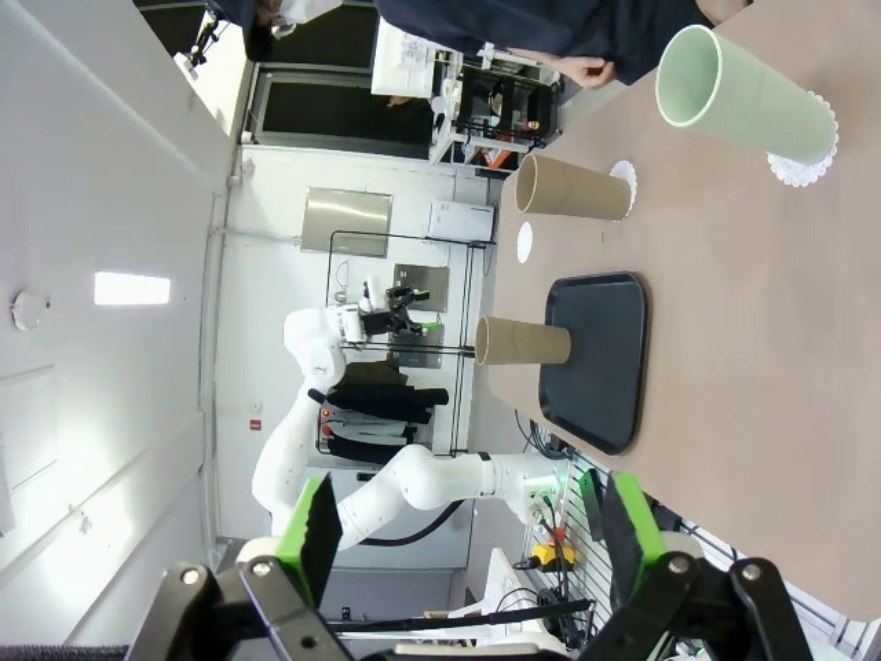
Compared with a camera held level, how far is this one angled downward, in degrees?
11
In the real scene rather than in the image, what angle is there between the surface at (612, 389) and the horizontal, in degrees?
2
